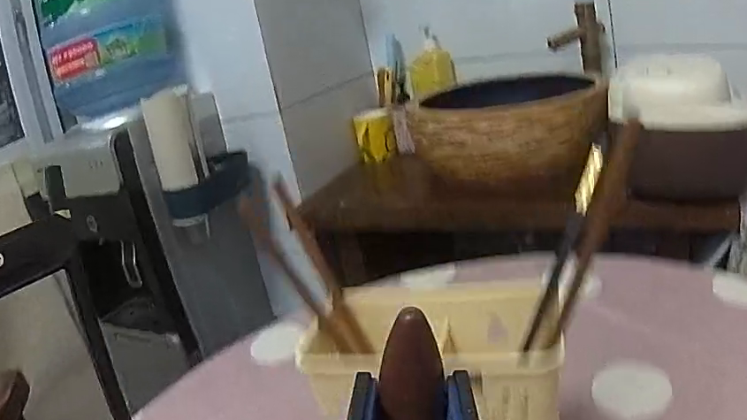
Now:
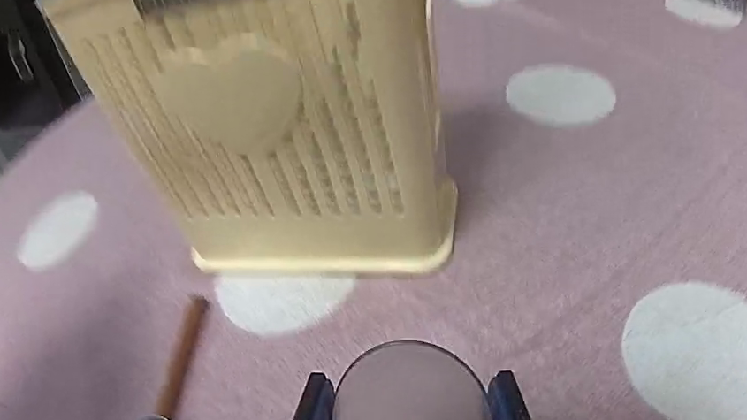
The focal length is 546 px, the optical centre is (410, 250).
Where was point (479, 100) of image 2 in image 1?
[574, 399]
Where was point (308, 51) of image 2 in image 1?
[495, 418]
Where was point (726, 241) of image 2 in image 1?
out of view
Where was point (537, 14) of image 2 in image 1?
[612, 308]
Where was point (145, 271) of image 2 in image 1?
out of view
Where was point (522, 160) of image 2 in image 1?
out of view
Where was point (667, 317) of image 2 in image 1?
out of view
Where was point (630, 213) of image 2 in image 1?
out of view
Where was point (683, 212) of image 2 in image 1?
out of view
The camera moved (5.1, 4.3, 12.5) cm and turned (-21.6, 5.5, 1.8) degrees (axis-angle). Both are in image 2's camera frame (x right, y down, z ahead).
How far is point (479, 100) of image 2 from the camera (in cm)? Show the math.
Same point in image 1: (574, 399)
Lens distortion: too large to triangulate
Depth by eye ≈ 33.0 cm
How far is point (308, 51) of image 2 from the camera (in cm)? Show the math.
Same point in image 1: (495, 418)
Lens distortion: too large to triangulate
Depth by eye ≈ 16.4 cm
